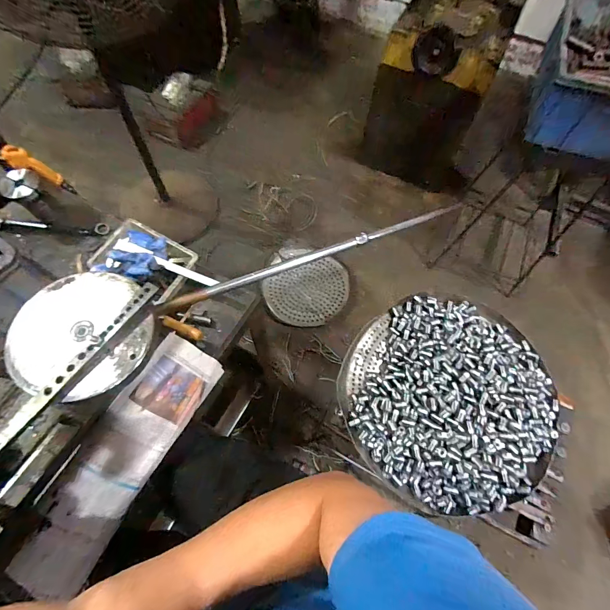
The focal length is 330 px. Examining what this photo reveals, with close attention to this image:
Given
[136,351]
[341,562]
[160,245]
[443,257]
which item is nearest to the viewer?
[341,562]

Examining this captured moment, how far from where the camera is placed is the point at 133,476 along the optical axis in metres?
0.512

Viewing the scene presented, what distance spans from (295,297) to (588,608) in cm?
149.5

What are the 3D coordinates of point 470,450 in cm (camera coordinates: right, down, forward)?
(27.1, 24.0, 54.9)

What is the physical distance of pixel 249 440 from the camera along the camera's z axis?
119.2cm

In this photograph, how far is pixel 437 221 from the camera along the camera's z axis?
154.2 cm

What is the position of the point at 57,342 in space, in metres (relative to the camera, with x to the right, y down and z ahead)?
(-0.340, 0.052, 0.452)

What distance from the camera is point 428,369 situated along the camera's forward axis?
60.5 cm

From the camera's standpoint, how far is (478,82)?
1.298 meters

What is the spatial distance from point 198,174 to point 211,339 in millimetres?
1202

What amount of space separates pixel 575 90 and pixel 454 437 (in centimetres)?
93.0

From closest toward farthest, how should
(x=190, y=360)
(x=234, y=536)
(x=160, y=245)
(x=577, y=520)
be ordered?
(x=234, y=536)
(x=190, y=360)
(x=160, y=245)
(x=577, y=520)

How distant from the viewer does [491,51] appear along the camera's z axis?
125.3 centimetres

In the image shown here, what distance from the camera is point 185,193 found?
154.2 centimetres

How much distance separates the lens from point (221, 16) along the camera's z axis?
2.052 meters

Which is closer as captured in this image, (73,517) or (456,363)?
(73,517)

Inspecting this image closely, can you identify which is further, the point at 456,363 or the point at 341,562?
the point at 456,363

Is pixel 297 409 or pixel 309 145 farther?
pixel 309 145

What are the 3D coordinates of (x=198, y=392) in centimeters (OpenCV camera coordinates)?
(-18.8, 15.3, 57.9)

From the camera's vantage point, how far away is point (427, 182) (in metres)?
1.656

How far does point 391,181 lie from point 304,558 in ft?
5.629

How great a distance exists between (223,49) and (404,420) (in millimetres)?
2530

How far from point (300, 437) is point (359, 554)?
3.692ft
